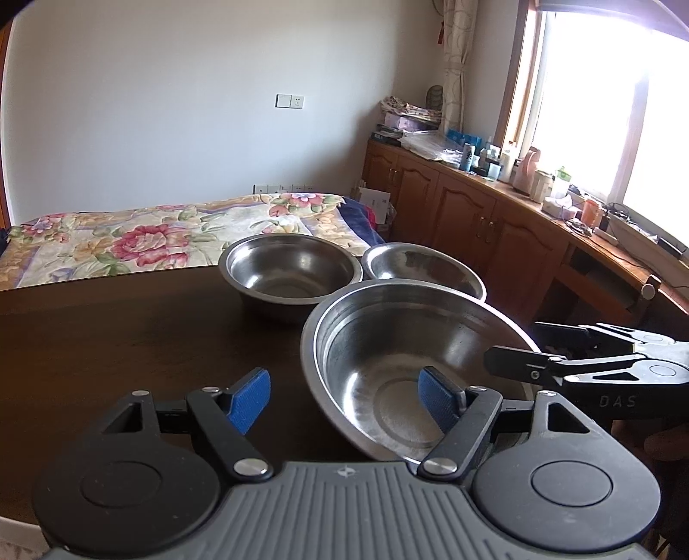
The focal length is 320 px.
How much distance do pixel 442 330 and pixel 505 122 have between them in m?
1.789

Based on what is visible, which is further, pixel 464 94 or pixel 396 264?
pixel 464 94

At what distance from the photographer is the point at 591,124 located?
110.8 centimetres

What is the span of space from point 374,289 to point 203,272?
0.199 meters

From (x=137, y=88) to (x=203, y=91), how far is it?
410 mm

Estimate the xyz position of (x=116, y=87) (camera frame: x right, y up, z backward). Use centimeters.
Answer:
(-130.1, 120.2, -114.6)

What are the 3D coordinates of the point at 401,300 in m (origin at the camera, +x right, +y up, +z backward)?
(0.041, 0.000, -0.244)

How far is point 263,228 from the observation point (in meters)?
1.062

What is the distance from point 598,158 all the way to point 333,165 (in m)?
1.655

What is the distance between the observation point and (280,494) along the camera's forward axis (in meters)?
0.053

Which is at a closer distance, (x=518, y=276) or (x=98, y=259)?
(x=98, y=259)

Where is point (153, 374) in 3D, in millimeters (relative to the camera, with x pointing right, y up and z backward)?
(-145, -55, -206)

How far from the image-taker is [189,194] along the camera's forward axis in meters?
1.748

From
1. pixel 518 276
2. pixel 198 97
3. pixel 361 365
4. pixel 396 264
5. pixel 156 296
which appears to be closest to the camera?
pixel 361 365

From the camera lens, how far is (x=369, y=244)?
1103mm

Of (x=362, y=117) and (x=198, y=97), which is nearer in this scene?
(x=198, y=97)

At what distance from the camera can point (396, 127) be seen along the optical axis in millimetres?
1810

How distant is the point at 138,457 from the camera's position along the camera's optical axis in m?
0.055

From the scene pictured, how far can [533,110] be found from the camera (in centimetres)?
138.1

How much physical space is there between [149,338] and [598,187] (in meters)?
1.810

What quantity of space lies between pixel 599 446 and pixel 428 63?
2534 millimetres

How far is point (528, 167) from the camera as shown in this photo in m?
1.235

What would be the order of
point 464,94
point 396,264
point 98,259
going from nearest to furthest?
point 396,264 → point 98,259 → point 464,94
